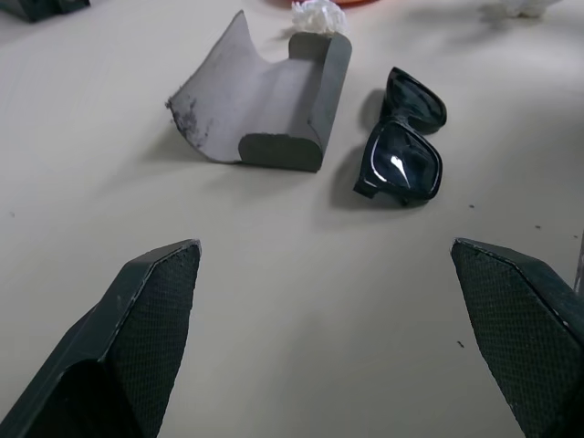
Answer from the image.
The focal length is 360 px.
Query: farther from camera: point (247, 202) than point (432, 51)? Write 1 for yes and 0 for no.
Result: 0
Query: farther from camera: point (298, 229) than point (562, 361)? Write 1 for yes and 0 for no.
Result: 1
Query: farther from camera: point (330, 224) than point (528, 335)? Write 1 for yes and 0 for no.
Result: 1
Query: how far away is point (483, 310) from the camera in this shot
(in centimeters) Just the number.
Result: 8.6
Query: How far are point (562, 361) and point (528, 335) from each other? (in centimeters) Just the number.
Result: 0.9
